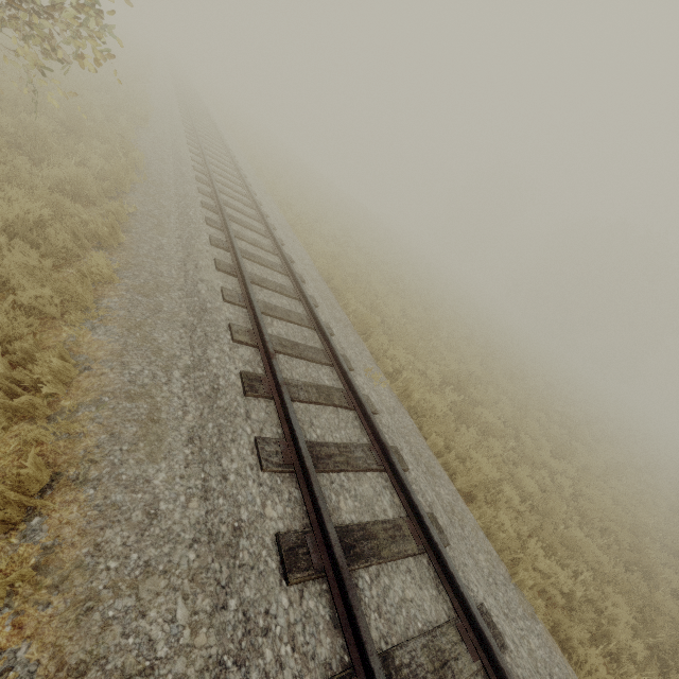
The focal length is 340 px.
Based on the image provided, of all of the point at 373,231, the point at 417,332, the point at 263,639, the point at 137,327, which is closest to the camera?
the point at 263,639

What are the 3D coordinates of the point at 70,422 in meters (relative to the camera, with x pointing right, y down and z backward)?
(-2.57, 0.80, -3.24)

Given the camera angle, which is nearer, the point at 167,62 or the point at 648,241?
the point at 167,62

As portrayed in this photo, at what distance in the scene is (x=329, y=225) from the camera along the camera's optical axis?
1898cm

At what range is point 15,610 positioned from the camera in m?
2.21

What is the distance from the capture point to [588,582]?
666 centimetres

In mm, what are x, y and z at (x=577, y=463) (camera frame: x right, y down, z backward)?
(8117, 4212, -11570)

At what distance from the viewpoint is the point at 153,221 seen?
6.97m

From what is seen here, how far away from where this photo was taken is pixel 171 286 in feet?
18.2

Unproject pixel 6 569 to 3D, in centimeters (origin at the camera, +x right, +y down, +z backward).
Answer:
(-232, 160, -237)

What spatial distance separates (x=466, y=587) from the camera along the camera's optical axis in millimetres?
4082

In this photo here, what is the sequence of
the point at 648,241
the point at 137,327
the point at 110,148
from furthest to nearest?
the point at 648,241, the point at 110,148, the point at 137,327

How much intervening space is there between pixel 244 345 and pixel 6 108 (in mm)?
7752

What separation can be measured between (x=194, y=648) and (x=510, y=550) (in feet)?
17.4

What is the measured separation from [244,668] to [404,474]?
280 cm

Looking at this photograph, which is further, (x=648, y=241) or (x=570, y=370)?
(x=648, y=241)

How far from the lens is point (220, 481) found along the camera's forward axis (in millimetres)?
3375

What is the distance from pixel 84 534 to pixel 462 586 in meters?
3.69

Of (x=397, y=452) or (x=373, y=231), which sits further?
(x=373, y=231)

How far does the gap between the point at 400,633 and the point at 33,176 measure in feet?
28.8

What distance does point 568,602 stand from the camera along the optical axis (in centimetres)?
602

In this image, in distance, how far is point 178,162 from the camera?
35.7ft
